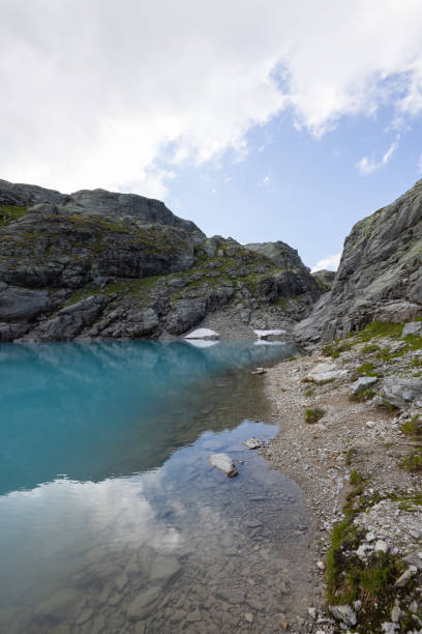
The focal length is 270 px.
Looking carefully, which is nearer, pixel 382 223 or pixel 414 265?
pixel 414 265

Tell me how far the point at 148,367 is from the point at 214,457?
34228 millimetres

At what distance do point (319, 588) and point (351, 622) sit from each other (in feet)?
5.18

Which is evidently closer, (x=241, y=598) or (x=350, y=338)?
(x=241, y=598)

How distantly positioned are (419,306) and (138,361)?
1791 inches

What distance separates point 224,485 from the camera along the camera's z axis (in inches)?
501

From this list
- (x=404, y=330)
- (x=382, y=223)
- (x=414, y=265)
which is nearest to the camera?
(x=404, y=330)

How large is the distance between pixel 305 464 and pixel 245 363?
109 feet

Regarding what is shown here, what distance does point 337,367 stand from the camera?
24.7 m

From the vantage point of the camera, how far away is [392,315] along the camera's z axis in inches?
1148

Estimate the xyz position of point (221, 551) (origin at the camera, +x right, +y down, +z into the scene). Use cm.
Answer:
(35, 762, 894)

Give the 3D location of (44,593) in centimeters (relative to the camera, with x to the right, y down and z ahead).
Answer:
(-474, 787, 784)

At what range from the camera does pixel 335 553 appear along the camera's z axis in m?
7.64

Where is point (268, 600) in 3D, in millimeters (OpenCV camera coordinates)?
(1500, 7390, 7176)

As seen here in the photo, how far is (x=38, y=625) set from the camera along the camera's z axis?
6961 millimetres

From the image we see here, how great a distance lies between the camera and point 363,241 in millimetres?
54375

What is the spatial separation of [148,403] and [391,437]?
65.9 feet

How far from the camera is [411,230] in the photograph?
4312 cm

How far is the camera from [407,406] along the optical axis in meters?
13.9

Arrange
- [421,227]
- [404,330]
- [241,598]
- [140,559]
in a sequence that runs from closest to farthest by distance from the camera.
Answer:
[241,598] → [140,559] → [404,330] → [421,227]

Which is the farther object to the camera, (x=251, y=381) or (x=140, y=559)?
(x=251, y=381)

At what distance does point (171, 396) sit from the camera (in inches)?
1124

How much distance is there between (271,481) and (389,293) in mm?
31935
